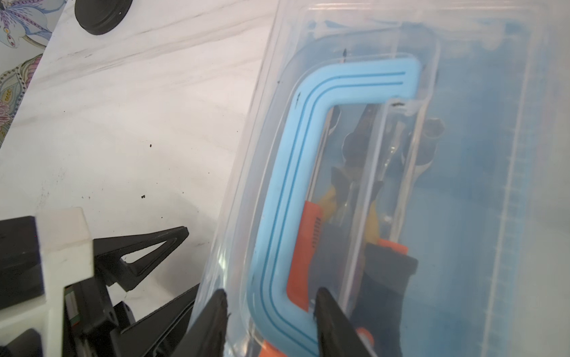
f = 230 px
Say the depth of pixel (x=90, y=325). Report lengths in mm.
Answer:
143 mm.
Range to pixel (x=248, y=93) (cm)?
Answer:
26.1 cm.
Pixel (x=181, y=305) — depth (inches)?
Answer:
6.6 in.
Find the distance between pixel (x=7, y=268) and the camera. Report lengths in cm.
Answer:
9.1 cm.
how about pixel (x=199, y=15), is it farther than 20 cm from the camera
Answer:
Yes.
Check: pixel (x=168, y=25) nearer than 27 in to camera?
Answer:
Yes.
